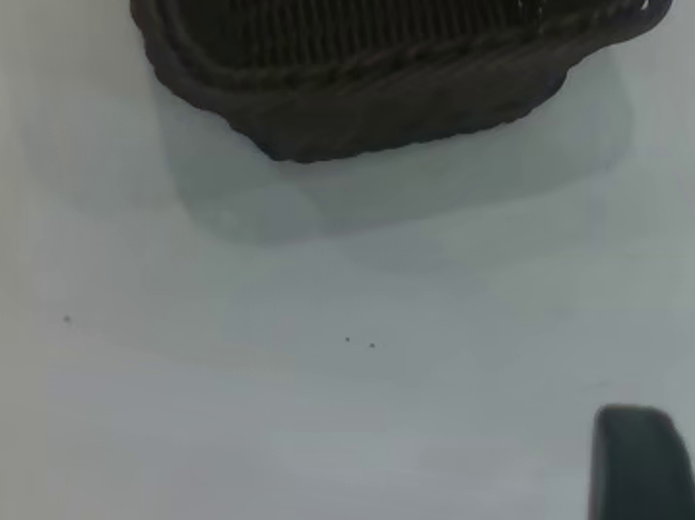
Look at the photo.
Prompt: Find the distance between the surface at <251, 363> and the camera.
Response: It's roughly 46.3 cm from the lens.

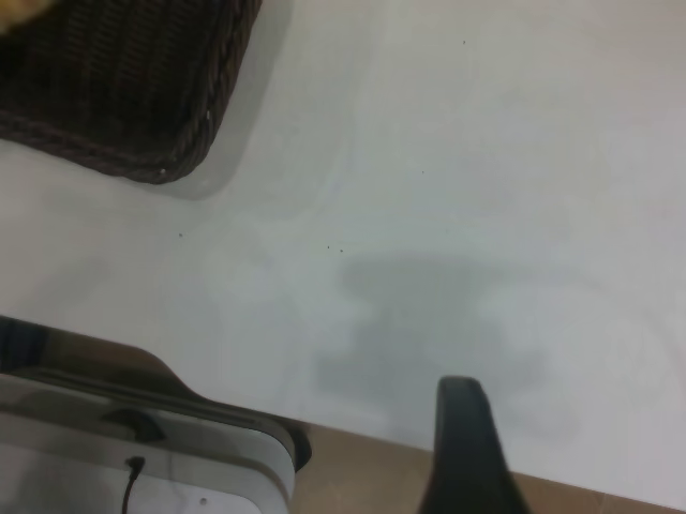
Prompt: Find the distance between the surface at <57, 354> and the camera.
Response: It's roughly 129.7 cm from the lens.

